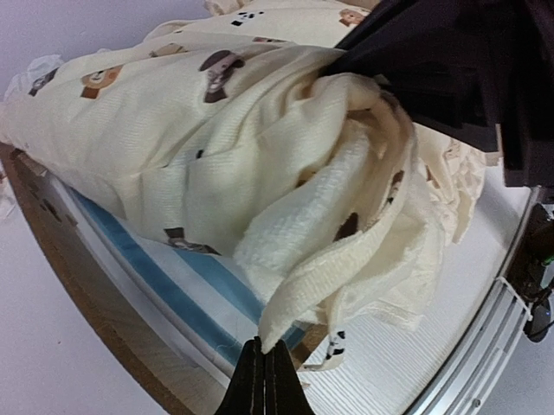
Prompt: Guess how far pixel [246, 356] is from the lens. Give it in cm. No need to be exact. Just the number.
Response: 8

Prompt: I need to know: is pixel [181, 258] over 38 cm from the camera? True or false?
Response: False.

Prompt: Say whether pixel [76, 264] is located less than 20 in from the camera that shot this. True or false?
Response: True.

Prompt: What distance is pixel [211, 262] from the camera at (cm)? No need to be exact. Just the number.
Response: 25

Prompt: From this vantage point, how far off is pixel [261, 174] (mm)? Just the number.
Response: 105

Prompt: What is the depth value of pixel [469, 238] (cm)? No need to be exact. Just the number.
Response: 38

